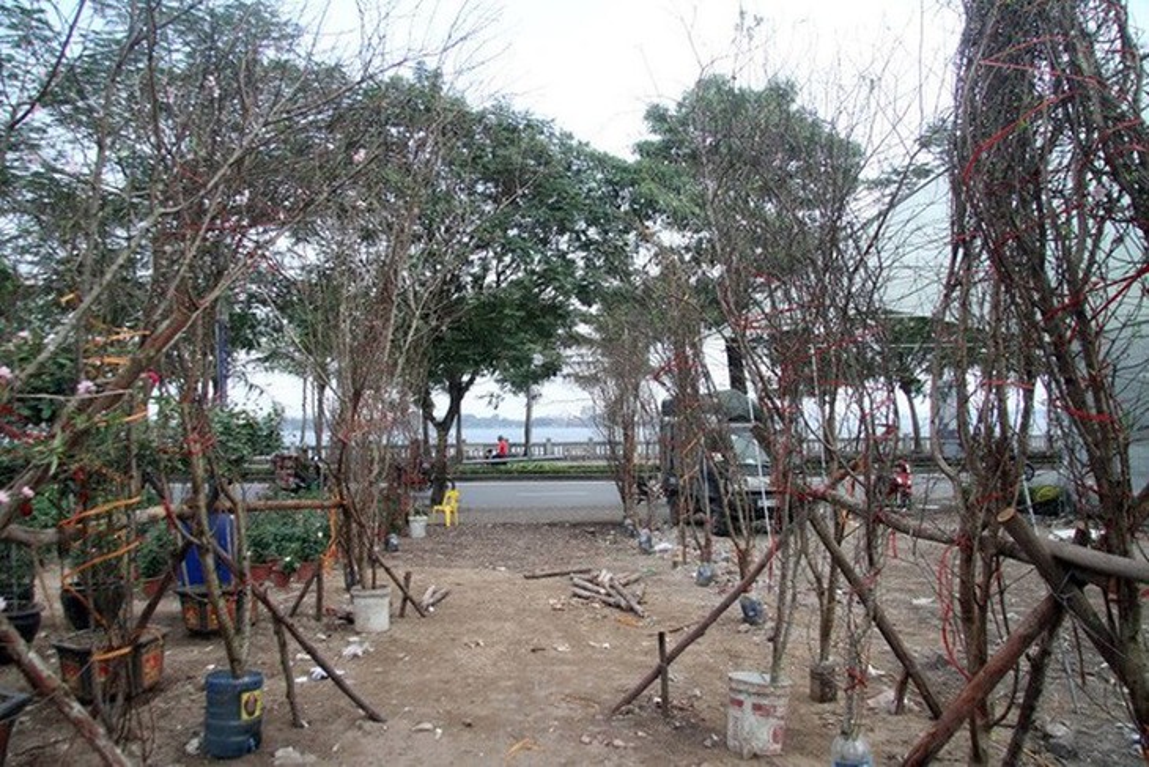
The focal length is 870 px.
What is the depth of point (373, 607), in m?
6.512
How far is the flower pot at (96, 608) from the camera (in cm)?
389.3
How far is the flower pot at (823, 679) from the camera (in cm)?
493.0
